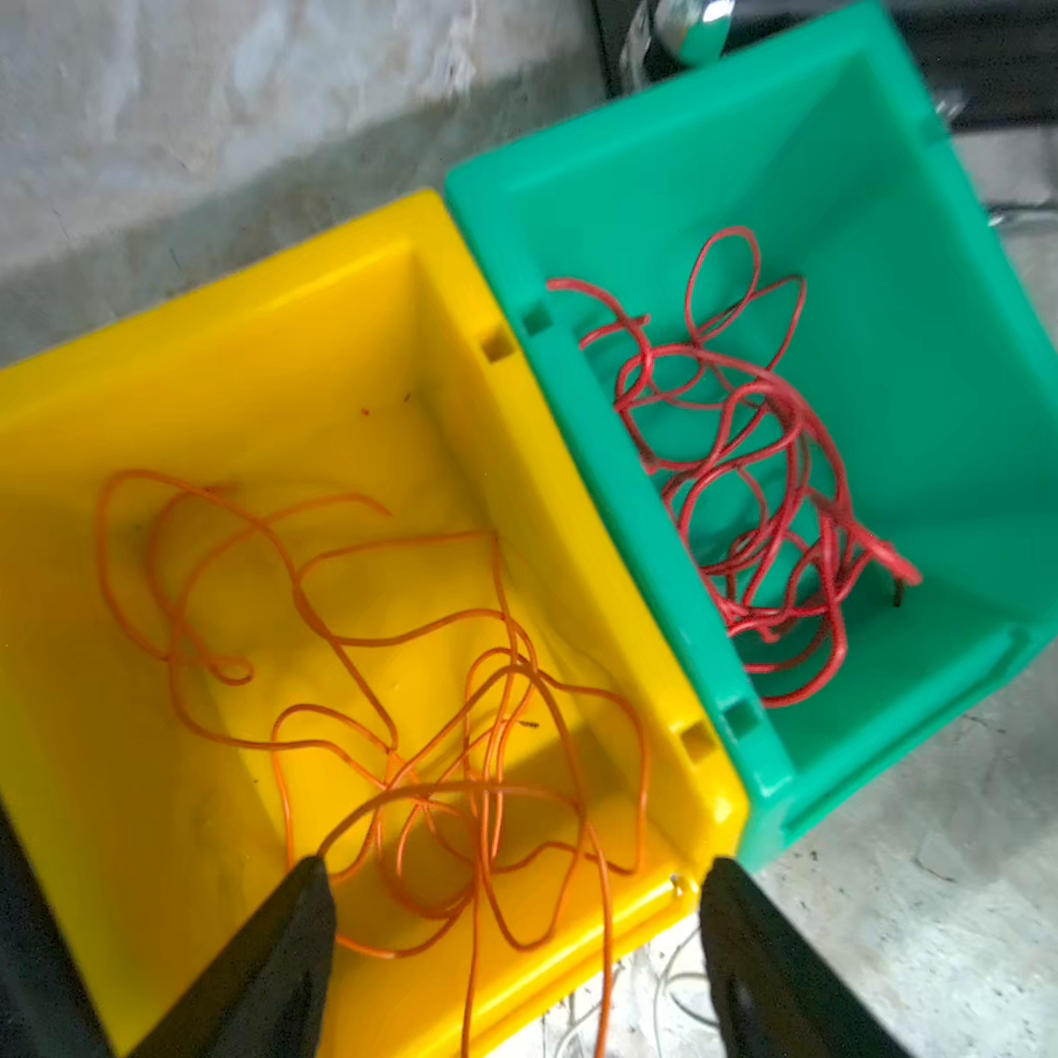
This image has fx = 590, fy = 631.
Operator: How long does the green bin at x=794, y=141 measure from end to end? Roughly is fine. Reply in plain English.
Robot: It's 7in long.
Operator: What's the distance between the yellow bin at x=336, y=372 and the green bin at x=794, y=141? Roughly is fine. Reply in plain English.
Robot: About 6in apart.
